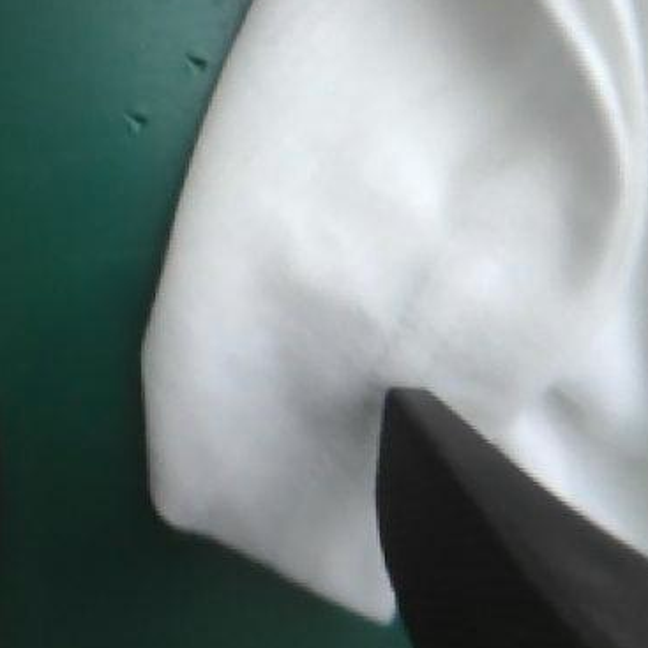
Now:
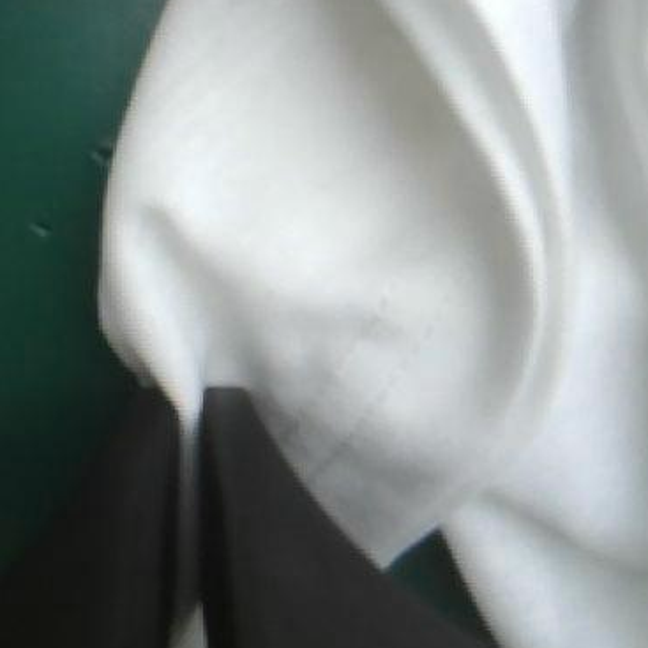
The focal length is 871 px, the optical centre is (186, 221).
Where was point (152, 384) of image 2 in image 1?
moved
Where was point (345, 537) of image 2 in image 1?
on the gripper
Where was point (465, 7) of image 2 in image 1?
out of view
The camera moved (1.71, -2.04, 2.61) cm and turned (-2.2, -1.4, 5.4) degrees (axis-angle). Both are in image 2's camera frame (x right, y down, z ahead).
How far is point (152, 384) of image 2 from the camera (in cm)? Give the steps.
Match in image 1: it moved, so can't triangulate
Estimated depth ≈ 11.3 cm
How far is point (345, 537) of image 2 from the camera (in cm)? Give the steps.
Match in image 1: it moves with the camera, so can't triangulate
Estimated depth ≈ 8.1 cm
